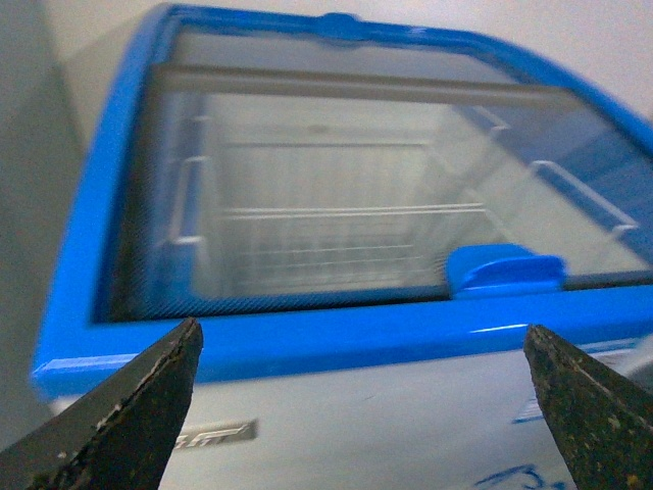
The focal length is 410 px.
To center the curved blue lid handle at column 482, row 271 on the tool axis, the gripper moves 8.8 centimetres right and 6.8 centimetres down.
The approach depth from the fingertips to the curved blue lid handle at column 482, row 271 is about 13.5 centimetres.
